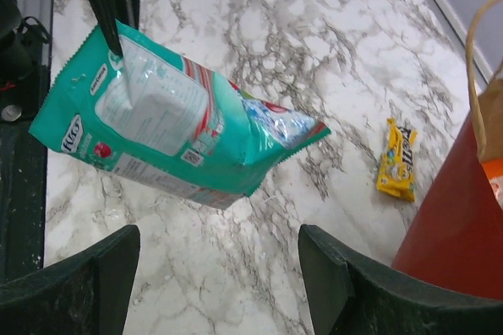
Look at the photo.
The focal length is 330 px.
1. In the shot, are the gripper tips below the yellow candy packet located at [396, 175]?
yes
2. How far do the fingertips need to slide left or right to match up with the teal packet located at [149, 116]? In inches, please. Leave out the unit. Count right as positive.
-1.6
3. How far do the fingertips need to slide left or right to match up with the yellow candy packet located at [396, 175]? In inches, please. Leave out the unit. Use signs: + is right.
9.1
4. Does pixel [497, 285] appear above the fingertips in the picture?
no
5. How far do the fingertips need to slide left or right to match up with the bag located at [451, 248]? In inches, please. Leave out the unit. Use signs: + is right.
6.3
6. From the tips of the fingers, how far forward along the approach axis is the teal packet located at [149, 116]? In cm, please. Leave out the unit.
7.2
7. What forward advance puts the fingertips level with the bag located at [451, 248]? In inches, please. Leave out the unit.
1.3
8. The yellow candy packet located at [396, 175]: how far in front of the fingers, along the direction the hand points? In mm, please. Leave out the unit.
216
